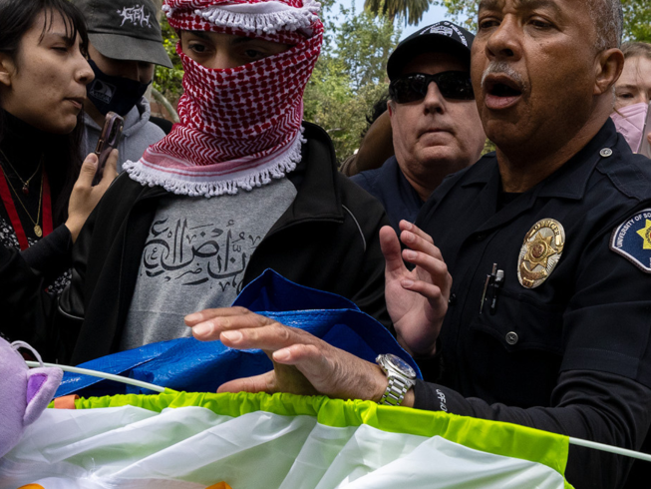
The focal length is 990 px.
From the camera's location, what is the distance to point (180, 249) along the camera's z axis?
2.65 meters

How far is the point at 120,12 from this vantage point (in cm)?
482

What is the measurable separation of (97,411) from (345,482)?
54 cm

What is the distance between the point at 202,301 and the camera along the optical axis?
258 cm

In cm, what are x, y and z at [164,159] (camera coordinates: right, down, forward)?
(-45, -23, 288)

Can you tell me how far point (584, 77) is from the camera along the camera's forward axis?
2514 mm

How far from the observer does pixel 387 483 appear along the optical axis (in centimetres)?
165

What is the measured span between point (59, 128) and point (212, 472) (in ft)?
7.22

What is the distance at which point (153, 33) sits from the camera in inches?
191

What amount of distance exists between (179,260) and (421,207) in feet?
3.40

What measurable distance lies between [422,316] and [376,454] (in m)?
0.63

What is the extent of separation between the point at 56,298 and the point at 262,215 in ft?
2.35

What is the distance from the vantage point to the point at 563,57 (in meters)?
2.50

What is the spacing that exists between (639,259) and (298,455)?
0.86 m

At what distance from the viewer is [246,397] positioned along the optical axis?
186 centimetres

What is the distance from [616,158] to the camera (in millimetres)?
2448

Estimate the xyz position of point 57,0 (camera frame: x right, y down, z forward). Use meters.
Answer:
(-0.98, -0.88, 3.86)

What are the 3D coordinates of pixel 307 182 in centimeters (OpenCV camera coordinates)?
(-4, -16, 270)
